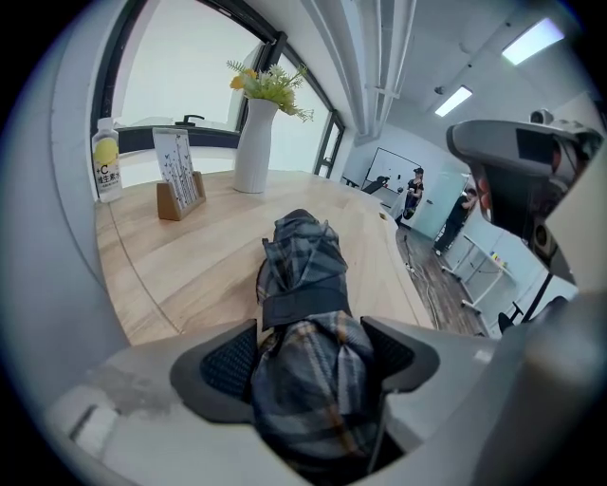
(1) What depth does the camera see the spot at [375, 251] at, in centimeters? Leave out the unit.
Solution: 27.4
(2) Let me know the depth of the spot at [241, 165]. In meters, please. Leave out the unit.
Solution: 0.319
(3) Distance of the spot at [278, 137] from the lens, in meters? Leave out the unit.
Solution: 1.090
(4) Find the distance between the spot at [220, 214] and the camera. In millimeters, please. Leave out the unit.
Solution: 232
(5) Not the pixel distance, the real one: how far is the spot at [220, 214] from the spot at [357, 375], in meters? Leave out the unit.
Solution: 0.279
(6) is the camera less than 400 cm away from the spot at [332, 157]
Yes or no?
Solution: yes
